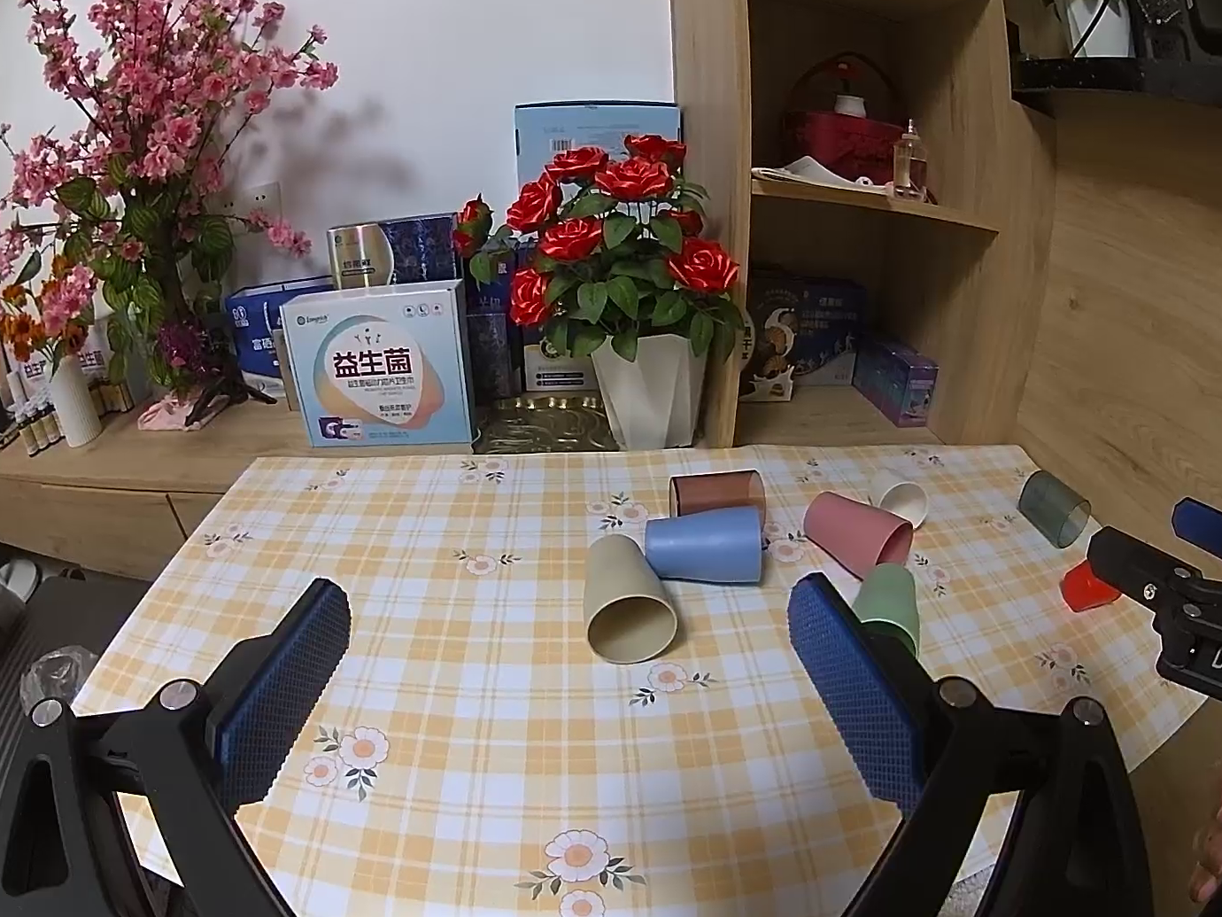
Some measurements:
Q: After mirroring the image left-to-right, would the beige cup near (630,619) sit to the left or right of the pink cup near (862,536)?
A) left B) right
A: B
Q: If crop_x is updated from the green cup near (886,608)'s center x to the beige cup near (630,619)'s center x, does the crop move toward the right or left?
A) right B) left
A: B
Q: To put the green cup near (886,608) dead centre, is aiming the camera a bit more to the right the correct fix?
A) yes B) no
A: A
